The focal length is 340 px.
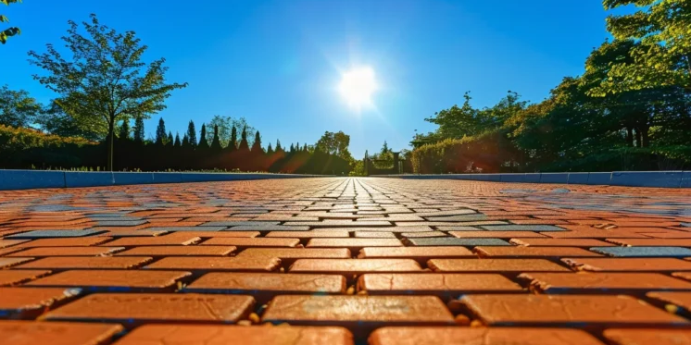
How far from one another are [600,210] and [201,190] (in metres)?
5.94

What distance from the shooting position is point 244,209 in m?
3.19

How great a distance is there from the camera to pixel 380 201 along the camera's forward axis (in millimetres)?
4265

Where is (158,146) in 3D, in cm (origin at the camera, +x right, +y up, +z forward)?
(-1152, 160, 2124)

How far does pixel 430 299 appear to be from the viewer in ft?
2.85

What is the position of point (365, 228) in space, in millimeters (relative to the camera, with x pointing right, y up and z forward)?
(121, -339, 2036)

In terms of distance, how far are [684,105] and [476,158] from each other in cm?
848

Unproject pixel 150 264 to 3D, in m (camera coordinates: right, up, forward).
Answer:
(-0.71, -0.33, 1.24)

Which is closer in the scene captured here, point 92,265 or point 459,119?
point 92,265

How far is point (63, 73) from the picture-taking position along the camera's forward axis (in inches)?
513

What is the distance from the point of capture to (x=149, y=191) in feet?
19.6

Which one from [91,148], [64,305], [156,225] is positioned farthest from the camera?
[91,148]

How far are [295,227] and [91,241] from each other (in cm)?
102

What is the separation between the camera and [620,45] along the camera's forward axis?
1520cm

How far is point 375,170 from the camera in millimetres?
34703

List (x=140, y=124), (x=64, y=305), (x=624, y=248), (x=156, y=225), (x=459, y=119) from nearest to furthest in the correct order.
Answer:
(x=64, y=305), (x=624, y=248), (x=156, y=225), (x=459, y=119), (x=140, y=124)

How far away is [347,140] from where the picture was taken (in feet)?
188

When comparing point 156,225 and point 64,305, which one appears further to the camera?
point 156,225

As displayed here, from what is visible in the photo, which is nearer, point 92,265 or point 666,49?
point 92,265

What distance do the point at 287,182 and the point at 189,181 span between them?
2992 millimetres

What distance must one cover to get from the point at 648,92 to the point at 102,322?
18.9 meters

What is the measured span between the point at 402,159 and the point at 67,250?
3152 centimetres

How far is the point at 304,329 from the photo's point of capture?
720 mm
